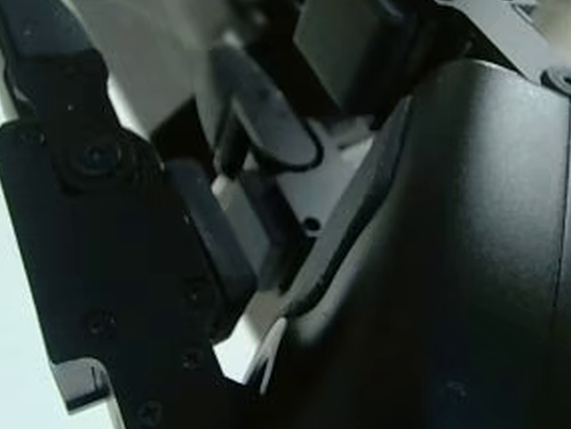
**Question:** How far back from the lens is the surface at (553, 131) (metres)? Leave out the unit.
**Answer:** 0.07

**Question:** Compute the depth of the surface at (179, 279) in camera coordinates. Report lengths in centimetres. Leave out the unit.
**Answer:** 7

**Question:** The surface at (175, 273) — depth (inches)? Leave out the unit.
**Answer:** 3

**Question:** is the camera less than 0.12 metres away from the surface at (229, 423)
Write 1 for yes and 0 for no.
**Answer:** 1

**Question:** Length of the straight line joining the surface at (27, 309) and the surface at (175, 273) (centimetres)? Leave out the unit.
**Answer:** 32

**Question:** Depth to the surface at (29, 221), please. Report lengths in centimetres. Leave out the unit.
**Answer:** 7

